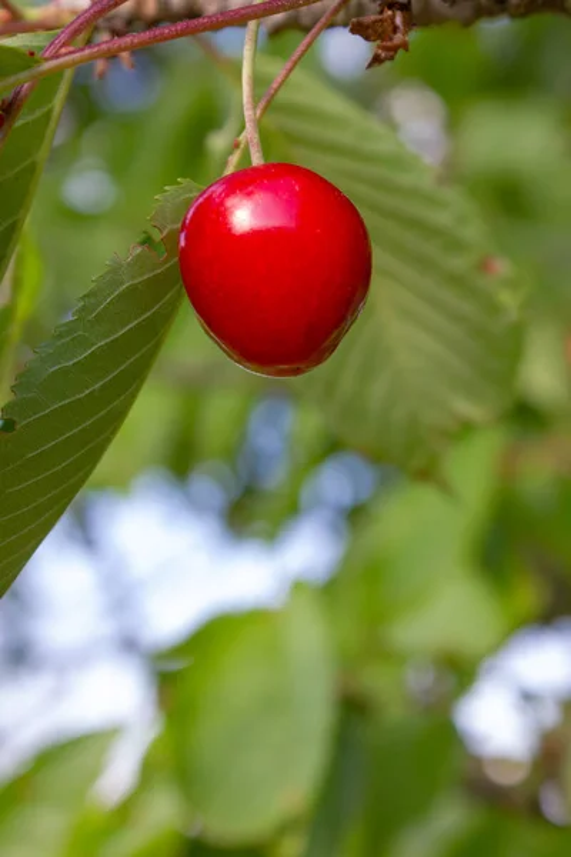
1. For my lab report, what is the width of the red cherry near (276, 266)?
roughly 1.9 centimeters
